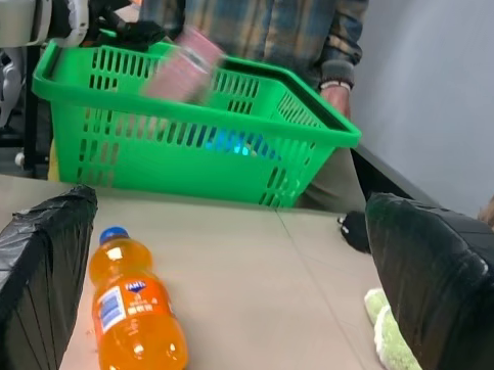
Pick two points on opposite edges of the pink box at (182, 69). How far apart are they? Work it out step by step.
Physical size ~ 6.4 cm
Edges: (166, 58), (208, 86)
Size in pixels = sqrt((208 - 166)**2 + (86 - 58)**2) = 50 px
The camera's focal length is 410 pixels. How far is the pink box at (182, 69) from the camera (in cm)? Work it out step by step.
Distance = focal length * physical size / size in pixels = 410 * 6.4 / 50 = 52.5 cm
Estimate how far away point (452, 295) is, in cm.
6.7
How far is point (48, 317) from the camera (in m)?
0.070
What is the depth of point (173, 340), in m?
0.275
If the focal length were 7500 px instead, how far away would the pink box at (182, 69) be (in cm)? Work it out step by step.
Distance = focal length * physical size / size in pixels = 7500 * 6.4 / 50 = 960.0 cm
